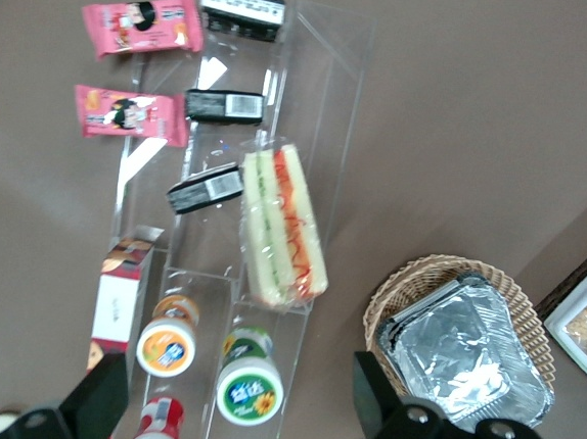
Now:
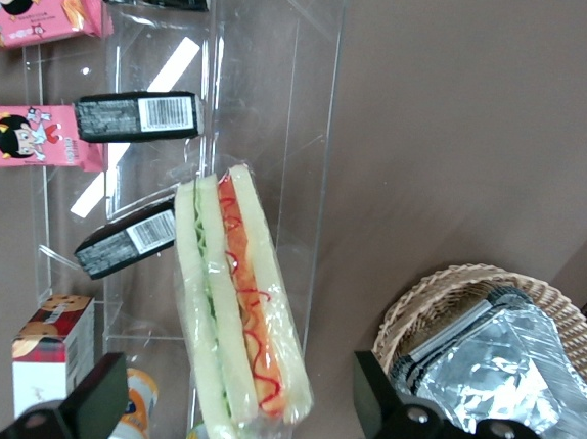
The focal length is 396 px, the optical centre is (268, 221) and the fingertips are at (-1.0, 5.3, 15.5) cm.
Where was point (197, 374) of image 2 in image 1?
[257, 262]
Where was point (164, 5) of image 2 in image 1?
[249, 36]
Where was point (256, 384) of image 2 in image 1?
[294, 269]
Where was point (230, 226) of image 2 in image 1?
[281, 180]
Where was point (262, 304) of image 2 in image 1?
[300, 226]
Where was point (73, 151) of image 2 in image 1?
[163, 129]
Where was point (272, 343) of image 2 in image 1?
[305, 247]
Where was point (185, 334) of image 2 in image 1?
[248, 241]
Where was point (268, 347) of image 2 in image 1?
[303, 249]
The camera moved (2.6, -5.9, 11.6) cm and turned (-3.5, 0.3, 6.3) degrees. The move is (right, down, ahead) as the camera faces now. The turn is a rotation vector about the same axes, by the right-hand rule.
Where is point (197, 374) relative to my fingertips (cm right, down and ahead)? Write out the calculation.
Match in image 1: (257, 262)
Lens distortion: small
With the camera's turn undone = (257, 262) rotated by (3.5, -0.3, -6.3) degrees = (258, 239)
Shift in y = 239 - 374 = -135 px
Pixels from centre = 239 - 221 = 18 px
Depth = (focal length * move down - pixels from centre * move ahead) / shift = (396 * (-5.9) - 18 * 11.6) / (-135) = (-2336.4 - 208.8) / (-135) = -2545.2 / (-135) = 18.9 cm
Right of the camera = (x - centre x) * depth / focal length = (197 - 268) * 18.9 / 396 = -3.4 cm
Down from the camera = (y - centre y) * depth / focal length = (374 - 221) * 18.9 / 396 = 7.3 cm
From the fingertips = (right, down, depth) - fingertips = (-3.4, 7.3, 18.9) - (-1.0, 5.3, 15.5) = (-2.4, 2.0, 3.4) cm
Between the fingers? no
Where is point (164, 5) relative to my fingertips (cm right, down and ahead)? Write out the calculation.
Match in image 1: (249, 36)
Lens distortion: small
With the camera's turn undone = (249, 36) rotated by (3.5, -0.3, -6.3) degrees = (224, 9)
Shift in x = 224 - 164 = 60 px
Pixels from centre = 224 - 268 = -44 px
Depth = (focal length * move right - pixels from centre * move ahead) / shift = (396 * 2.6 - (-44) * 11.6) / 60 = (1029.6 - (-510.4)) / 60 = 1540 / 60 = 25.7 cm
Right of the camera ≈ -6.8 cm
Down from the camera ≈ -14.2 cm
From the fingertips = (right, down, depth) - fingertips = (-6.8, -14.2, 25.7) - (-1.0, 5.3, 15.5) = (-5.8, -19.5, 10.2) cm
Between the fingers? no
